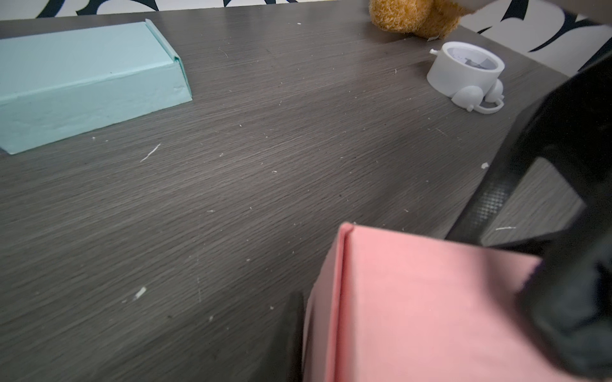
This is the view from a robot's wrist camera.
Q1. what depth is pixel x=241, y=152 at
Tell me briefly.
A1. The depth is 20.6 cm.

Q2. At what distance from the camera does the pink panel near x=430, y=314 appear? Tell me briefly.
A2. 5.3 cm or so.

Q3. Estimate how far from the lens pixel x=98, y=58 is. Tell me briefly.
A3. 19.8 cm.

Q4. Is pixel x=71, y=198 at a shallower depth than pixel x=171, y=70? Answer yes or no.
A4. yes

